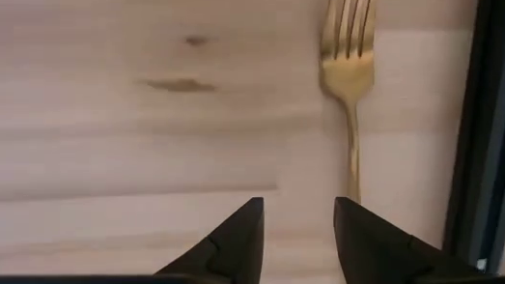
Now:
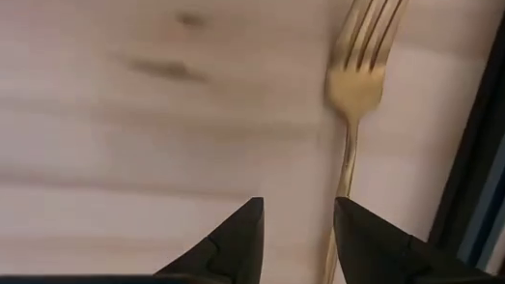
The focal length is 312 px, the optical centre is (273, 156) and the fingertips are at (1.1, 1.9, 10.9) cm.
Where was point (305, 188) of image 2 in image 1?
[318, 174]
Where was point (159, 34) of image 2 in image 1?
[171, 56]
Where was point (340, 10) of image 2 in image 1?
[321, 8]
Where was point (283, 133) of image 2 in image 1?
[290, 125]
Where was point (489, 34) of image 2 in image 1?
[471, 4]
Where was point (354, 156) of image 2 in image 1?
[358, 138]
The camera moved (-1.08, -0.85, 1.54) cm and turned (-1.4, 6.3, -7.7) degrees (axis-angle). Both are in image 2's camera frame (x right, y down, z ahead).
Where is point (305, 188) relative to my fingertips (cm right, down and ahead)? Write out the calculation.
In image 1: (318, 174)
Lens distortion: small
Without the rotation = (318, 174) rotated by (1.4, -6.3, 7.7) degrees = (281, 170)
Disparity in x = 281 - 305 = -24 px
Pixels from centre = 281 - 273 = 8 px
Depth = (focal length * move right - pixels from centre * move ahead) / disparity = (312 * (-1.08) - 8 * 1.54) / (-24) = (-336.96 - 12.32) / (-24) = -349.28 / (-24) = 14.6 cm
Right of the camera = (x - centre x) * depth / focal length = (305 - 273) * 14.6 / 312 = 1.5 cm
Down from the camera = (y - centre y) * depth / focal length = (188 - 156) * 14.6 / 312 = 1.5 cm
From the fingertips = (right, down, depth) - fingertips = (1.5, 1.5, 14.6) - (1.1, 1.9, 10.9) = (0.4, -0.4, 3.7) cm
Between the fingers? no
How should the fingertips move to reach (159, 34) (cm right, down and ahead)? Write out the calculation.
In image 1: (171, 56)
Lens distortion: small, but the shift is too small to rely on once the turn is undone
Depth: about 11.8 cm
Right of the camera = (x - centre x) * depth / focal length = (159 - 273) * 11.8 / 312 = -4.3 cm
Down from the camera = (y - centre y) * depth / focal length = (34 - 156) * 11.8 / 312 = -4.6 cm
From the fingertips = (right, down, depth) - fingertips = (-4.3, -4.6, 11.8) - (1.1, 1.9, 10.9) = (-5.4, -6.5, 0.9) cm
Between the fingers? no
